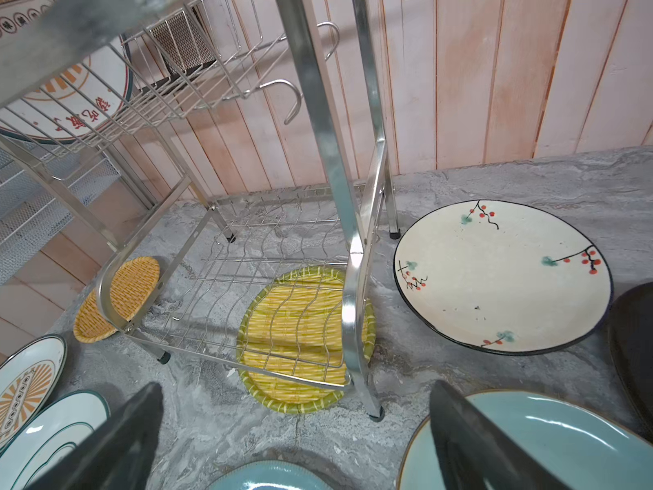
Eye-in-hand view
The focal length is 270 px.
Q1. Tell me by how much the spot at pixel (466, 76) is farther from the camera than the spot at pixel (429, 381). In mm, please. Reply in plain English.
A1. The depth of the spot at pixel (466, 76) minus the depth of the spot at pixel (429, 381) comes out to 131 millimetres.

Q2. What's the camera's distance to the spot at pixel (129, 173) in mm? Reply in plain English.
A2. In camera coordinates, the spot at pixel (129, 173) has a depth of 697 millimetres.

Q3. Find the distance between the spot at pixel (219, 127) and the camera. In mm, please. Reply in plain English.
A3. Along the camera's viewing axis, the spot at pixel (219, 127) is 566 millimetres out.

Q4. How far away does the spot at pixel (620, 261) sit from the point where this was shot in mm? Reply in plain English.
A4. The spot at pixel (620, 261) sits 328 millimetres from the camera.

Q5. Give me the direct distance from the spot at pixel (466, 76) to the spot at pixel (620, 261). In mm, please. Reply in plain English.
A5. Straight-line distance, the spot at pixel (466, 76) to the spot at pixel (620, 261): 284 millimetres.

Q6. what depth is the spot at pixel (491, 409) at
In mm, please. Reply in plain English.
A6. The z-distance from the camera to the spot at pixel (491, 409) is 257 millimetres.

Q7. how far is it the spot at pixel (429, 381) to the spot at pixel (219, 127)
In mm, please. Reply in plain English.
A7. The spot at pixel (219, 127) lies at a distance from the spot at pixel (429, 381) of about 568 millimetres.

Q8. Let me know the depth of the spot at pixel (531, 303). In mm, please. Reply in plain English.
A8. Seen from the camera, the spot at pixel (531, 303) lies at a depth of 314 millimetres.

